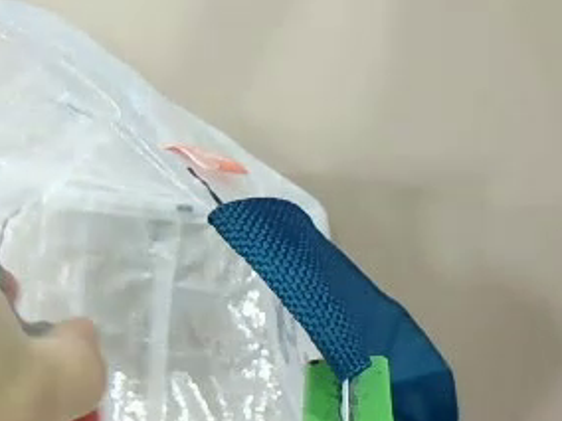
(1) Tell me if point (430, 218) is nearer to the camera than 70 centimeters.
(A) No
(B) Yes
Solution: B
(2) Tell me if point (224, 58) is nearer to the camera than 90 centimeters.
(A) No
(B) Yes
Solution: B
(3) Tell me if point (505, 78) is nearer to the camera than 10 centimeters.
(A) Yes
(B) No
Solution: B
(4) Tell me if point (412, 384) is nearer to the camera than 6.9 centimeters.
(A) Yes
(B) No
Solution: B
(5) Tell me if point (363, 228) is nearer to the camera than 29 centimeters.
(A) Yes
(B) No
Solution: B
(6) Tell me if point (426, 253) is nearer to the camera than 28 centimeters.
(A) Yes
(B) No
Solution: B
